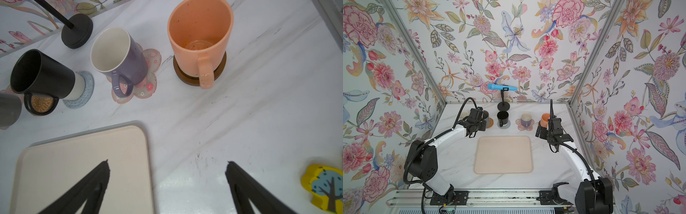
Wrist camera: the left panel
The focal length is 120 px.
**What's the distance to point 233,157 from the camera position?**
20.9 cm

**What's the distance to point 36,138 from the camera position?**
34.2 cm

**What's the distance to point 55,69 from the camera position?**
25.4 cm

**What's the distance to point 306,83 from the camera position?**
20.4 cm

